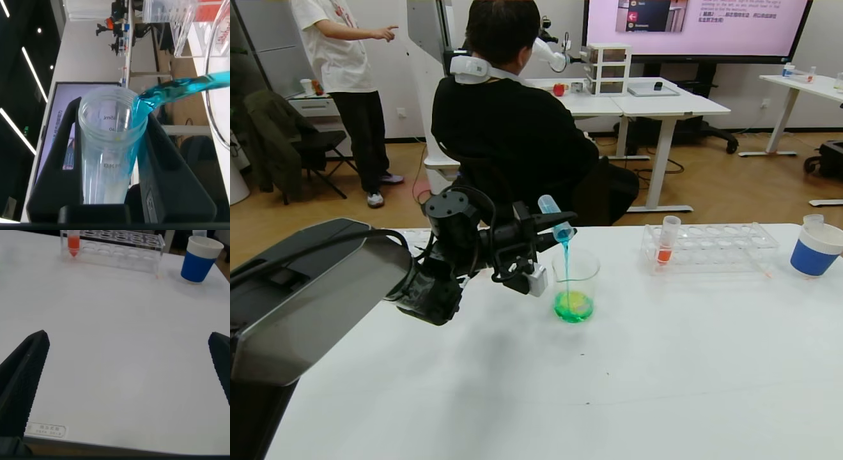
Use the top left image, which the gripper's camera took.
Q1. the depth at the spot at pixel (212, 151)?
A1. About 0.95 metres from the camera.

Q2. the depth at the spot at pixel (140, 79)?
A2. About 3.99 metres from the camera.

Q3. the depth at the spot at pixel (21, 121)?
A3. About 4.20 metres from the camera.

Q4. the depth at the spot at pixel (87, 75)?
A4. About 3.71 metres from the camera.

Q5. the depth at the spot at pixel (32, 82)?
A5. About 4.53 metres from the camera.

Q6. the depth at the spot at pixel (16, 120)?
A6. About 4.07 metres from the camera.

Q7. How far from the camera would you say the spot at pixel (48, 27) is?
A7. Estimated at 5.11 metres.

